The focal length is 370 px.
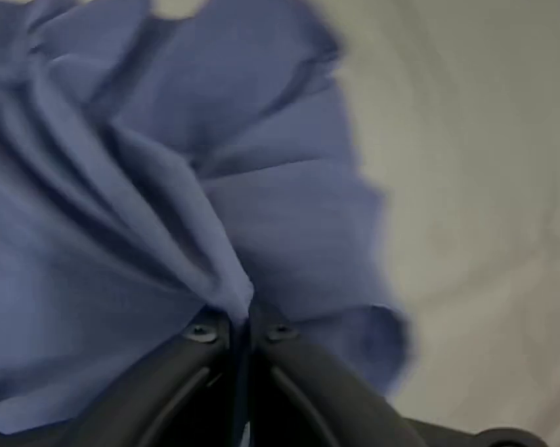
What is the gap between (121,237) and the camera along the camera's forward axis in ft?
0.442

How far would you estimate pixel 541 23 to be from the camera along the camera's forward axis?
38.9cm

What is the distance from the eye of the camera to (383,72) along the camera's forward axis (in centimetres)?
24.3

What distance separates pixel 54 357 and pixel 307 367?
0.336ft

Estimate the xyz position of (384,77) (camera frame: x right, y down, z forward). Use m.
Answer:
(0.075, -0.099, 0.241)

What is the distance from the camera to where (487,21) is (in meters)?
0.329

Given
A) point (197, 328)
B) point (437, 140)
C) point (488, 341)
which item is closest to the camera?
point (197, 328)

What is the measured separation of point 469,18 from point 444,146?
0.666 feet

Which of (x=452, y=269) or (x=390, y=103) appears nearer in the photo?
(x=452, y=269)

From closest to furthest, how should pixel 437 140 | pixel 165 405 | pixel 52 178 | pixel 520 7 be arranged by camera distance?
pixel 165 405 → pixel 52 178 → pixel 437 140 → pixel 520 7

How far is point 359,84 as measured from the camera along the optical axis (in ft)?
0.760

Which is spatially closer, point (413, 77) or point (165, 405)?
point (165, 405)

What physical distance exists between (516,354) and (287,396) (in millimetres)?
186

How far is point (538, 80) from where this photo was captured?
30.9 centimetres

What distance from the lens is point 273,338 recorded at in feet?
0.304

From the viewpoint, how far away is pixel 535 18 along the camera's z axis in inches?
15.36

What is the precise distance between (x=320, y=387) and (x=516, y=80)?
346 millimetres

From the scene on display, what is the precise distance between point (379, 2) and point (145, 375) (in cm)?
32.6

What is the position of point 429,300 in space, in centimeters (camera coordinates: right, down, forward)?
(7.9, 4.3, 19.0)

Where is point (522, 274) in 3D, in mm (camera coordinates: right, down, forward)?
(156, 40, 212)

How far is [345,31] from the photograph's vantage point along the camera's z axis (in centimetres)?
25.1

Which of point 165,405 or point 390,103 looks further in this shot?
point 390,103
